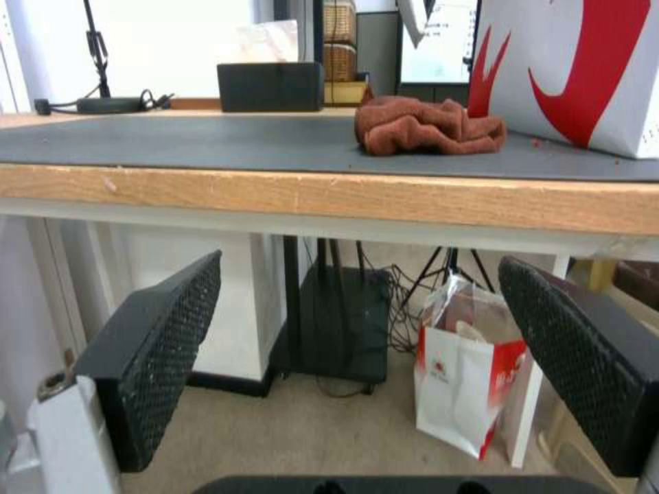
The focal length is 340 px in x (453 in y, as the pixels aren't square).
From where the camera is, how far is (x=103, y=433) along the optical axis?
64 millimetres

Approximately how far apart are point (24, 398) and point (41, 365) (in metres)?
0.10

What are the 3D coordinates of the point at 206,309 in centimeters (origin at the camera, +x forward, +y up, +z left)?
(10.5, -1.4, 3.9)

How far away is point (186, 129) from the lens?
1.582ft

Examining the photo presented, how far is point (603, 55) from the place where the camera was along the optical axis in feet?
0.92

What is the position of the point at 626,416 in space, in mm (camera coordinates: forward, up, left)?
(72, -27, -64)

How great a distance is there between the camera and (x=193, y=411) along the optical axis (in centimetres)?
116.4

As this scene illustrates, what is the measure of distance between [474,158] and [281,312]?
1114 millimetres

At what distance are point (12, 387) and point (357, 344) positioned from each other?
3.649 feet

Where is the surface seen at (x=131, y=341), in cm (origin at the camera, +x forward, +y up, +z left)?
(7.4, -1.5, 4.4)

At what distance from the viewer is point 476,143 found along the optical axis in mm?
291

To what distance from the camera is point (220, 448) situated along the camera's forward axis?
1.04 m

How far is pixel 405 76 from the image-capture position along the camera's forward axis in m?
2.23

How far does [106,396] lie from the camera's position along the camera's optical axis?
6.5 centimetres

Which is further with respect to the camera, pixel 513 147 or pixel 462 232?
pixel 513 147

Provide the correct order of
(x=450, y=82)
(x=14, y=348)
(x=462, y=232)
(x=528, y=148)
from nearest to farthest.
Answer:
(x=462, y=232) < (x=528, y=148) < (x=14, y=348) < (x=450, y=82)

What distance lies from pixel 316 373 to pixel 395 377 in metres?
0.29

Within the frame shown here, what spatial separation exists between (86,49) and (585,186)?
1.20 meters

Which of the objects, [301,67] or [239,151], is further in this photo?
[301,67]

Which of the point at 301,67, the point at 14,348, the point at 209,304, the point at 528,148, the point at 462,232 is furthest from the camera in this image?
the point at 14,348

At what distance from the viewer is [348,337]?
4.059 feet

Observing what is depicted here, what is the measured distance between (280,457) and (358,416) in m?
0.27

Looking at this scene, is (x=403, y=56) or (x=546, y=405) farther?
(x=403, y=56)
